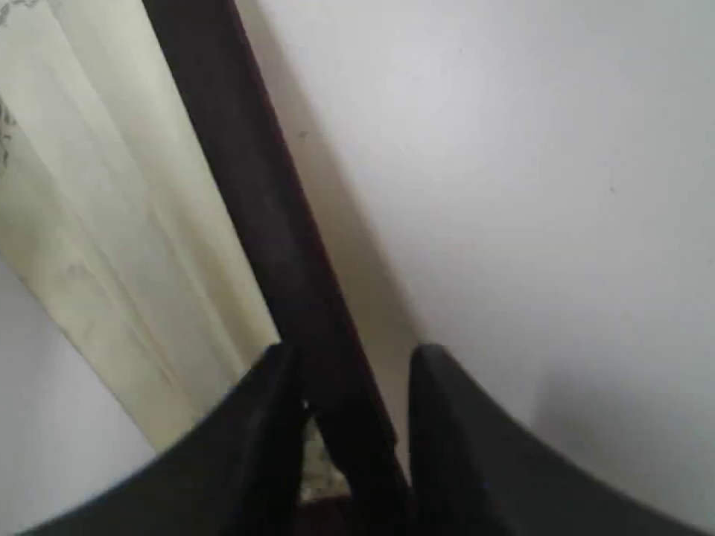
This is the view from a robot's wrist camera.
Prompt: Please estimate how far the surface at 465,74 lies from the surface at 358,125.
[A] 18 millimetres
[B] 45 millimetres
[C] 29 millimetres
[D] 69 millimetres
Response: [C]

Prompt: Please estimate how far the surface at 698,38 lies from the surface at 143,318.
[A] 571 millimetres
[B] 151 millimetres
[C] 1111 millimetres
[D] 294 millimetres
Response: [B]

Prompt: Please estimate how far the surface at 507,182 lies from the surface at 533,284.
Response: 21 millimetres

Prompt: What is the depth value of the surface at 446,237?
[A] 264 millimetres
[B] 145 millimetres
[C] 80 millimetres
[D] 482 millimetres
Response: [B]

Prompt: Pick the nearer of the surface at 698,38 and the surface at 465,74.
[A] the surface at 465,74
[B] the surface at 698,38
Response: [B]

